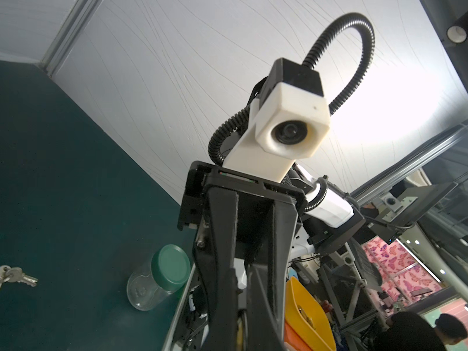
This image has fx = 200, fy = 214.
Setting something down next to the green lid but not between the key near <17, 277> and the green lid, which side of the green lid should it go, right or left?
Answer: right
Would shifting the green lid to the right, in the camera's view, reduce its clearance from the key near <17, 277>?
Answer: no
